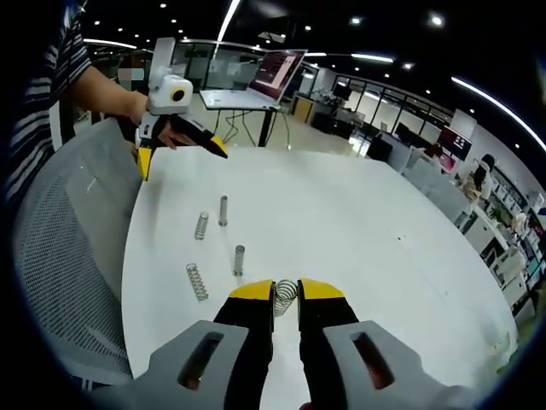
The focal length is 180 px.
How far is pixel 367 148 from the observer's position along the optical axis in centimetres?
428.0

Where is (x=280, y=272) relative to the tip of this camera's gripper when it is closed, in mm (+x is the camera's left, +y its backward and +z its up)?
(4, -135, -44)

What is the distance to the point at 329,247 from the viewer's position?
1.075ft

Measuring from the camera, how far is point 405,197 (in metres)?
0.657

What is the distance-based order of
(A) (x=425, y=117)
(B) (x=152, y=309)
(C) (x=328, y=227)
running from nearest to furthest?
1. (B) (x=152, y=309)
2. (C) (x=328, y=227)
3. (A) (x=425, y=117)

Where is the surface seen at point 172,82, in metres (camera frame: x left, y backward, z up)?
(0.169, -0.200, 0.189)

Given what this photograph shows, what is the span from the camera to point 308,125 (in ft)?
14.876

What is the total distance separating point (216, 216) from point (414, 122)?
557.5 cm

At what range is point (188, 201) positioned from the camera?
0.331 m

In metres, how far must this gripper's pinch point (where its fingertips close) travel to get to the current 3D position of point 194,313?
0.142

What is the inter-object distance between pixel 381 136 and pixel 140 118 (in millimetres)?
4989

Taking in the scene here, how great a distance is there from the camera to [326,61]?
4.472 metres

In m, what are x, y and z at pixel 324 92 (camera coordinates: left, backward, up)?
(-1.258, -4.333, 3.113)

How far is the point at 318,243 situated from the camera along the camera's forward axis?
0.331m

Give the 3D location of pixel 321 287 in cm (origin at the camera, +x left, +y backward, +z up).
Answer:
(-2.3, -9.3, -4.8)

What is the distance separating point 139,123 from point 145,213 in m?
0.168

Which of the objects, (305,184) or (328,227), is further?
(305,184)

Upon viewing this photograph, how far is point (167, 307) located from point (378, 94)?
620.4cm

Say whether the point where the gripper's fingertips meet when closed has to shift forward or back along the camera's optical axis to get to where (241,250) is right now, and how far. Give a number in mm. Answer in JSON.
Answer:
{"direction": "forward", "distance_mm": 83}

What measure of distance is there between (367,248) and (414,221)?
12.91 inches

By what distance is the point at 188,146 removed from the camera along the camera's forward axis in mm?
522

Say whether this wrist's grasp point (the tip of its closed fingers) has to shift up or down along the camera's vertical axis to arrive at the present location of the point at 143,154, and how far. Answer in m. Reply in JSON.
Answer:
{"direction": "up", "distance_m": 0.129}

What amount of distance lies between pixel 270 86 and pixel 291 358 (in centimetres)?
78.8

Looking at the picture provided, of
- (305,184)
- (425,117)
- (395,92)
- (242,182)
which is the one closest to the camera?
(242,182)

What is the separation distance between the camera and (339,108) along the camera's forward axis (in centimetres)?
428.3

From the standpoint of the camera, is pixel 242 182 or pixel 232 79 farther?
pixel 232 79

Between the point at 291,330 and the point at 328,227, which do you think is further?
the point at 328,227
